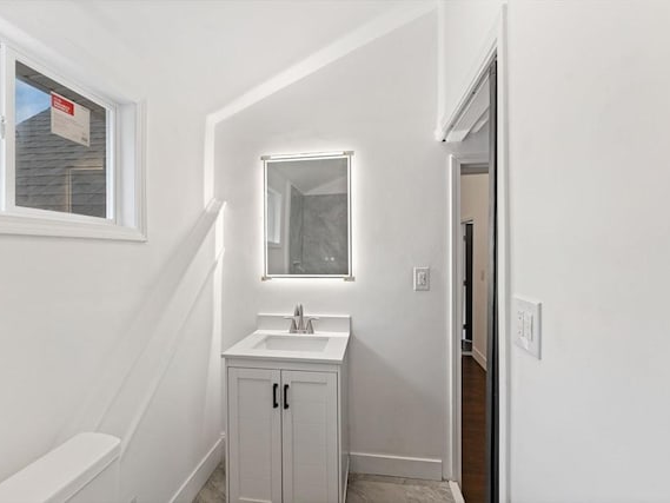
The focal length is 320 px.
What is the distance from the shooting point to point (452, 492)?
1935mm

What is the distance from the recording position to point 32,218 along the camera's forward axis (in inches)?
39.5

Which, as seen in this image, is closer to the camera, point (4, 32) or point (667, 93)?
point (667, 93)

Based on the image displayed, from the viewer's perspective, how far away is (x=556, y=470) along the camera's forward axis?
71 centimetres

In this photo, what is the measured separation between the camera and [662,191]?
46 centimetres

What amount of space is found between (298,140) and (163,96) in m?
0.84

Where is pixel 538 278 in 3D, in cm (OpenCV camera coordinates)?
(49, 7, 80)

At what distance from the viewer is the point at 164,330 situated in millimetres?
1654

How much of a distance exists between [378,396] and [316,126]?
6.00ft

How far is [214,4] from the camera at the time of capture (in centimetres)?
146

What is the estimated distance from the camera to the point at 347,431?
2045 millimetres

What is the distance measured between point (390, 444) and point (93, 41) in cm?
257

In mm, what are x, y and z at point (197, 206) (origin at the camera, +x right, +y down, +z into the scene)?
(-874, -284, 2037)

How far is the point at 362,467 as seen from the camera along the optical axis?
82.3 inches

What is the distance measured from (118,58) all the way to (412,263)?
6.00 ft

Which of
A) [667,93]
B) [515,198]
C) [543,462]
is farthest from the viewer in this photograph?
[515,198]

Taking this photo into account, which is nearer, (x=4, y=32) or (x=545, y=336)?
(x=545, y=336)

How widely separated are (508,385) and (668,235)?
638 mm

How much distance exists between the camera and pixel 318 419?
168 cm

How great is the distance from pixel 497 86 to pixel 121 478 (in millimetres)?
2052

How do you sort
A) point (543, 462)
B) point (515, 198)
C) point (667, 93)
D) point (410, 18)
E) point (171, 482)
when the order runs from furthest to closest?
point (410, 18)
point (171, 482)
point (515, 198)
point (543, 462)
point (667, 93)

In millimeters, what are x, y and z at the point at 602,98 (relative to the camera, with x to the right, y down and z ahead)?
(469, -269, 581)

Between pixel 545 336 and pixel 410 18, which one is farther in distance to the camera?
pixel 410 18
